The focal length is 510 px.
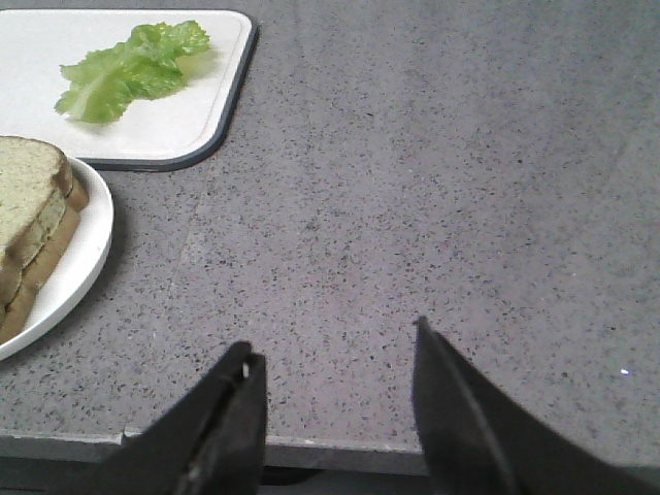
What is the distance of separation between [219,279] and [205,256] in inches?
0.88

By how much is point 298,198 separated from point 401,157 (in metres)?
0.089

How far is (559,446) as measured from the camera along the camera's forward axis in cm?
7.0

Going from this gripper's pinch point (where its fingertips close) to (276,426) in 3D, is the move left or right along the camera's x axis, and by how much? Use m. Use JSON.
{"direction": "left", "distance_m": 0.029}

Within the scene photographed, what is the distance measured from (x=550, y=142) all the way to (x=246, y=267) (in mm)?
254

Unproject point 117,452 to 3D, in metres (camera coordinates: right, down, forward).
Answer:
(-0.030, 0.031, 0.073)

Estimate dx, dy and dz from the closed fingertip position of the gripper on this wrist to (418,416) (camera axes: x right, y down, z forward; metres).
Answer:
(0.017, 0.007, -0.007)

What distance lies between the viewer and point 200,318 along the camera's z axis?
305 mm

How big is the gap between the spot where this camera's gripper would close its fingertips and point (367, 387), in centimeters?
16.6

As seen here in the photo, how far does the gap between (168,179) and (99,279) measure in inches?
3.80

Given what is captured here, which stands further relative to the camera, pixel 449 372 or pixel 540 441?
pixel 449 372

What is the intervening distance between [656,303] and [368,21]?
38.1 centimetres

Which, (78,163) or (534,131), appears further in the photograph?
(534,131)

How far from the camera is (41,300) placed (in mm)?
305

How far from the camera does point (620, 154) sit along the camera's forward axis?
387 mm

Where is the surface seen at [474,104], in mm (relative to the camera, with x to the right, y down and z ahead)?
(126, -111, 433)

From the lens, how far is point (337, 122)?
0.425 m

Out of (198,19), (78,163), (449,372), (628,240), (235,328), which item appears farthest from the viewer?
(198,19)

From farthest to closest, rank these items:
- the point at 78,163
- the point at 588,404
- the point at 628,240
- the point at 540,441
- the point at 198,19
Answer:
1. the point at 198,19
2. the point at 78,163
3. the point at 628,240
4. the point at 588,404
5. the point at 540,441

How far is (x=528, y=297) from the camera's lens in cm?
30.7

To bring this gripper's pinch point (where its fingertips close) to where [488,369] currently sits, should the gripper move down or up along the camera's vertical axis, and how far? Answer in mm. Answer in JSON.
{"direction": "down", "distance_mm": 41}

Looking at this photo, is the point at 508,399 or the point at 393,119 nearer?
the point at 508,399

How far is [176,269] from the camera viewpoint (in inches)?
12.94

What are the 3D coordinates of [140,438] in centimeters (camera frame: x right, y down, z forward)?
(-2.8, 3.0, 7.6)

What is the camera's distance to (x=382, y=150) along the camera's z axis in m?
0.400

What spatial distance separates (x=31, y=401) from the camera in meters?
0.274
